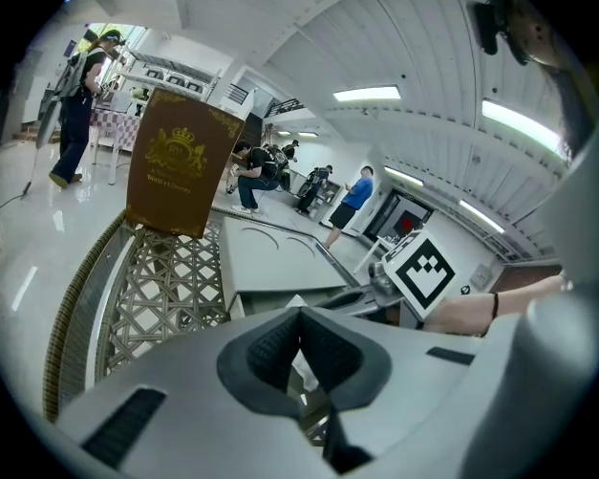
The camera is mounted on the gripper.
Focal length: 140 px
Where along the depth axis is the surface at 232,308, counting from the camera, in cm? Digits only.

16.3

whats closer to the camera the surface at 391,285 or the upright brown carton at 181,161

surface at 391,285

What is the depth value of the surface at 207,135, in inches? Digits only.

6.4

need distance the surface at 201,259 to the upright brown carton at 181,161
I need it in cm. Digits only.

16.7

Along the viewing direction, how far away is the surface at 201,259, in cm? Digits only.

22.7

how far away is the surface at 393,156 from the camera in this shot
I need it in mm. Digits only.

3301

